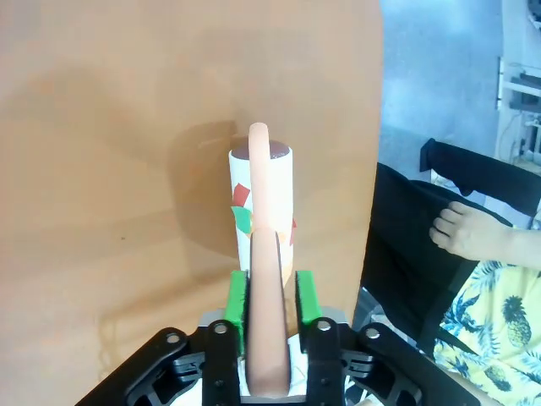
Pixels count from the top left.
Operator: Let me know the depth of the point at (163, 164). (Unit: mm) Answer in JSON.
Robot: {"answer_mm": 200}
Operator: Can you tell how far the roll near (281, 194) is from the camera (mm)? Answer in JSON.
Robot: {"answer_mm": 177}
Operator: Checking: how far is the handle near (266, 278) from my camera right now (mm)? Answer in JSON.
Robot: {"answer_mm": 132}
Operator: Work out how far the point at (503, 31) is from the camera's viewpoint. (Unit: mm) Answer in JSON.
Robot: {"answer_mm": 1905}
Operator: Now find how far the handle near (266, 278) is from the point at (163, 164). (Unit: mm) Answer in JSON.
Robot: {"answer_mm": 116}
